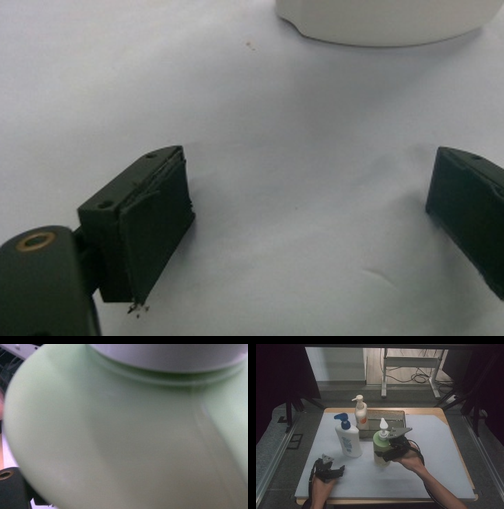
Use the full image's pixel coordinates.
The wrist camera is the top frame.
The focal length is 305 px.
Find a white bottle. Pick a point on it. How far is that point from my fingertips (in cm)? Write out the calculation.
Where the fingertips would meet: at (317, 173), depth ~ 11.2 cm
White bottle: at (384, 17), depth ~ 13.0 cm
Ahead = object depth - fingertip depth = 13.0 - 11.2 = 1.8 cm
Right of the fingertips ~ 3.1 cm
Down from the fingertips ~ -6.7 cm
Straight-line distance = sqrt(ahead**2 + right**2 + down**2) = sqrt(1.8**2 + 3.1**2 + (-6.7)**2) = 7.6 cm
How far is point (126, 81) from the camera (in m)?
0.125
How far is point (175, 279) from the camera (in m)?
0.094
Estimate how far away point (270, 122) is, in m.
0.118
